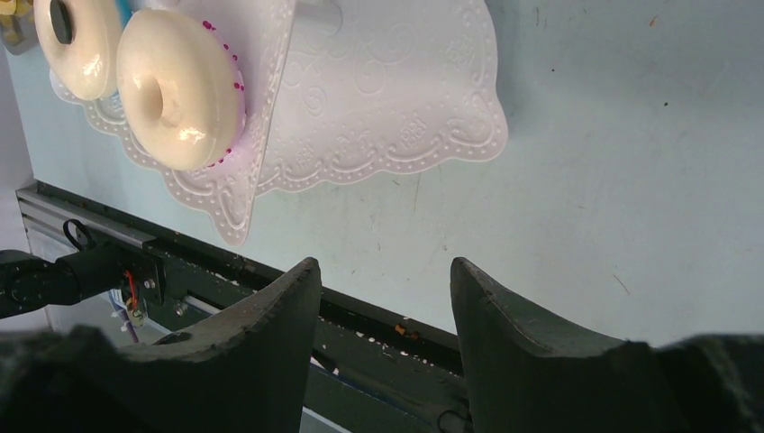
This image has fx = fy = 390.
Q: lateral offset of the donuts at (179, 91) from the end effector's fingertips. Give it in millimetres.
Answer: Left 82 mm.
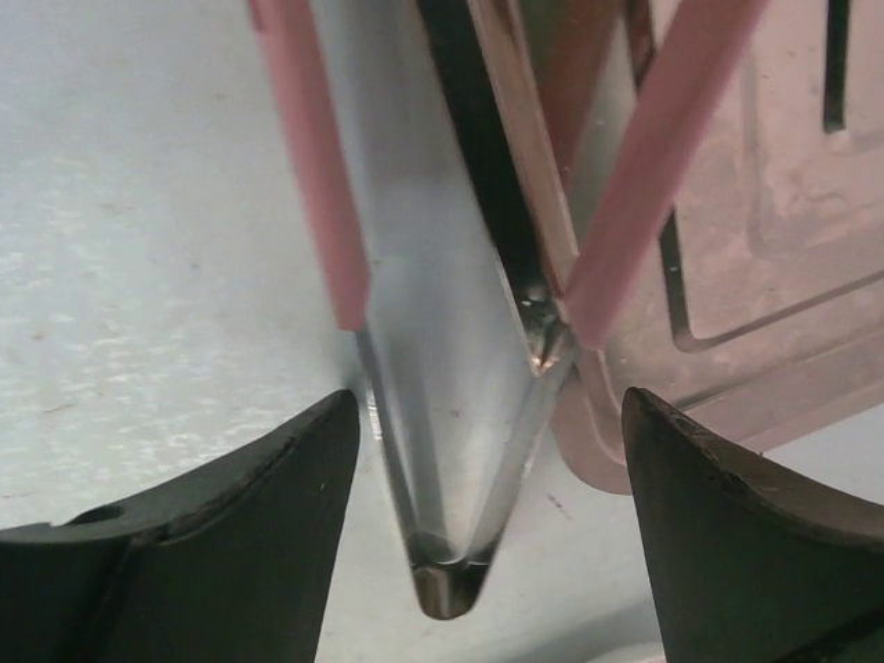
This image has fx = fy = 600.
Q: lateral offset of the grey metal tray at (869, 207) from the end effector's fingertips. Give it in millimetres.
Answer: Right 104 mm.
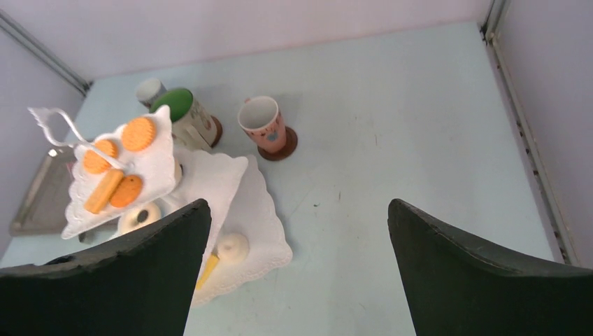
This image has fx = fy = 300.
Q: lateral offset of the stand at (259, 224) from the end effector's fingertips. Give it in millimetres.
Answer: Left 74 mm.
